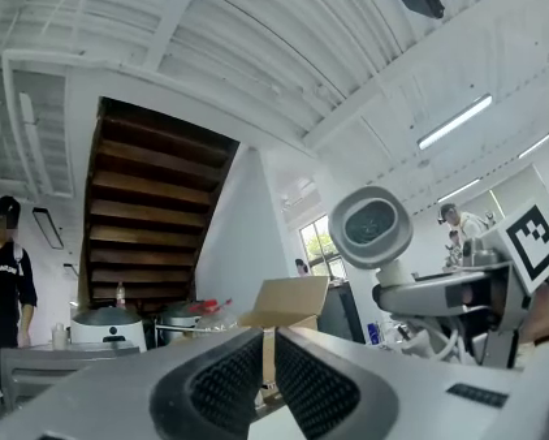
Of point <349, 82> and point <198, 277>, the lower depth value goes to point <349, 82>.
Straight-line distance, point <266, 393> to point <233, 224>: 1.47 m.
Relative to the camera, point <230, 147> sits at a depth of 1.83 m.
From the lens, point <93, 182> is about 1.24 m away.
From the viewpoint of this photo, point <266, 393> is 0.62 m away.
